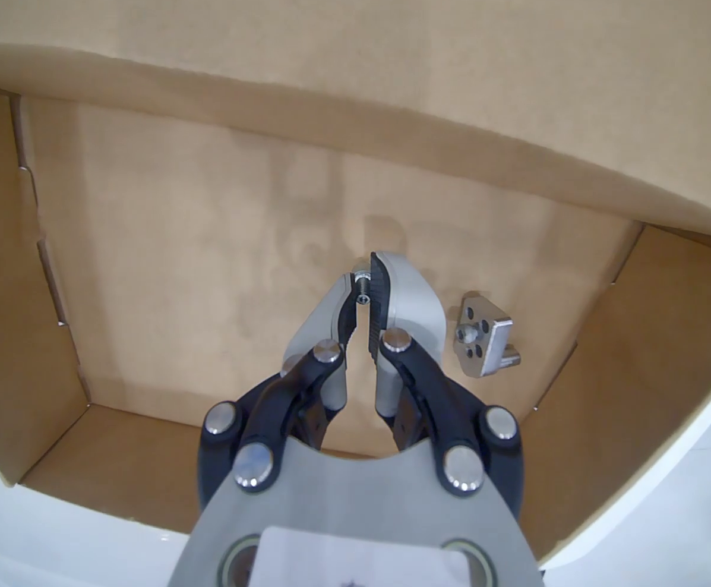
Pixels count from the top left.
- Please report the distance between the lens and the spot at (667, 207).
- Approximately 8.0 centimetres
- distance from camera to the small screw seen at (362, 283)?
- Approximately 12.5 centimetres
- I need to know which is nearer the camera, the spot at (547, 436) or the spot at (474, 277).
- The spot at (474, 277)
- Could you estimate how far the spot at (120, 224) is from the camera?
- Approximately 13.3 centimetres
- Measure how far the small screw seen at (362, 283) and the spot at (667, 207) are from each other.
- Approximately 10.4 centimetres
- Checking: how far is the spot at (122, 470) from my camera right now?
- Approximately 16.9 centimetres
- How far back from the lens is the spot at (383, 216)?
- Approximately 13.1 centimetres
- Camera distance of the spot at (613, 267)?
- Approximately 13.9 centimetres
